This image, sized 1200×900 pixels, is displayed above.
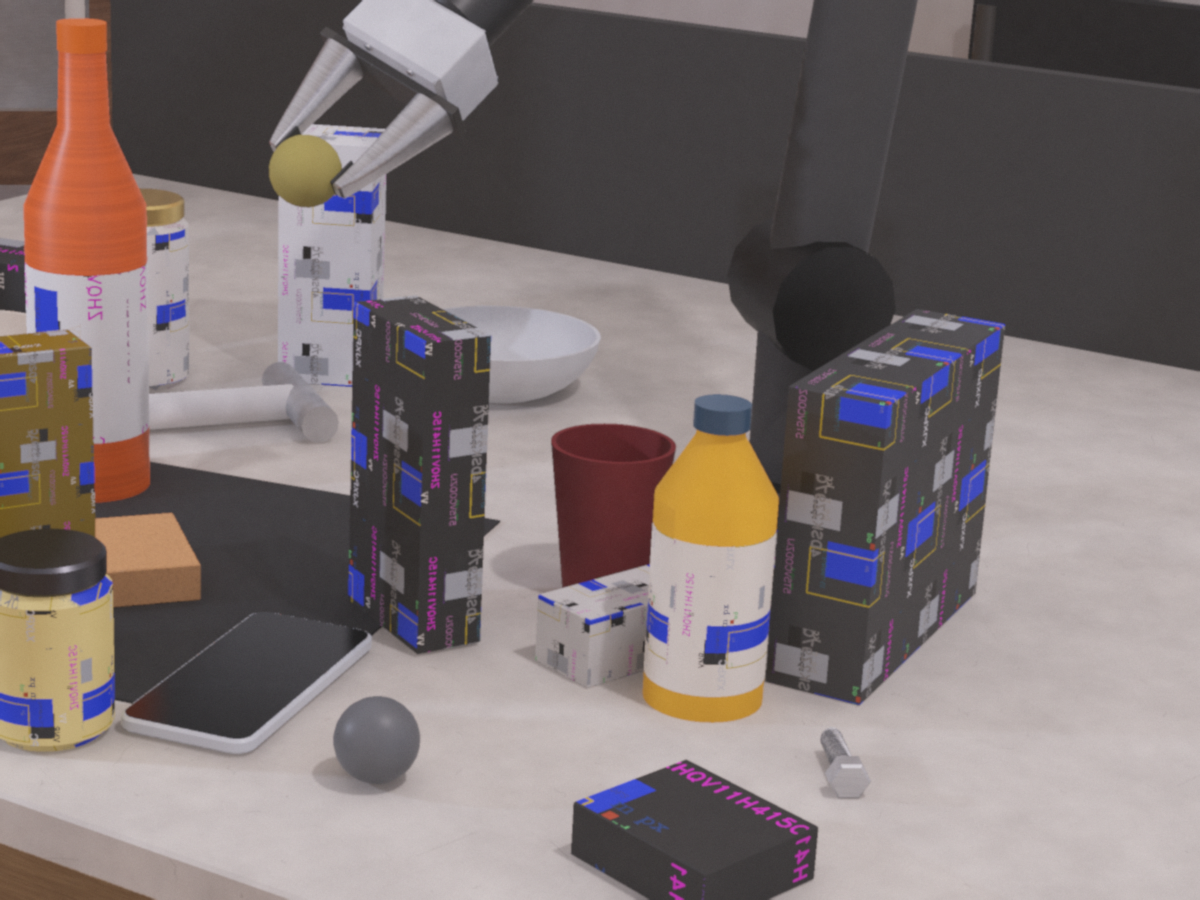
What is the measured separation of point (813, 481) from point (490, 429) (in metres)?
0.484

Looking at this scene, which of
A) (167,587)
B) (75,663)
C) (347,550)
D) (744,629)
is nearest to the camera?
(75,663)

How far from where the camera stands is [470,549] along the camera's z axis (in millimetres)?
1289

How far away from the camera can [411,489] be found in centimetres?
127.0

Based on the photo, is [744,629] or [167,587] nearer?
[744,629]

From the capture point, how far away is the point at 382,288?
70.64 inches

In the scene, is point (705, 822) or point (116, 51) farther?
point (116, 51)

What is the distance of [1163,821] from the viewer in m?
1.150

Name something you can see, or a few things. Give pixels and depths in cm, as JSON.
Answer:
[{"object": "box", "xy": [418, 471], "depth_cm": 126.0}, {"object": "bottle", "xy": [711, 572], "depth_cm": 120.4}]

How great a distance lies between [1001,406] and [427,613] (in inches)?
26.10

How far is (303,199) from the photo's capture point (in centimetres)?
135.7

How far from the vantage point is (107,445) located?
1.483m

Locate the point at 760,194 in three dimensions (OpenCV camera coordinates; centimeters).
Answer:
(14.3, -22.7, 207.0)

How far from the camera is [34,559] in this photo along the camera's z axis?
113.9 centimetres

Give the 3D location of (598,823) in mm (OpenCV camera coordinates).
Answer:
(-1, 171, 1067)

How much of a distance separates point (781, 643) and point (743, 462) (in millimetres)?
124

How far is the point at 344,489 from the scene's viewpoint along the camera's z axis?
154.4 cm

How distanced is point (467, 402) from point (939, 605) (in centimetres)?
31.1
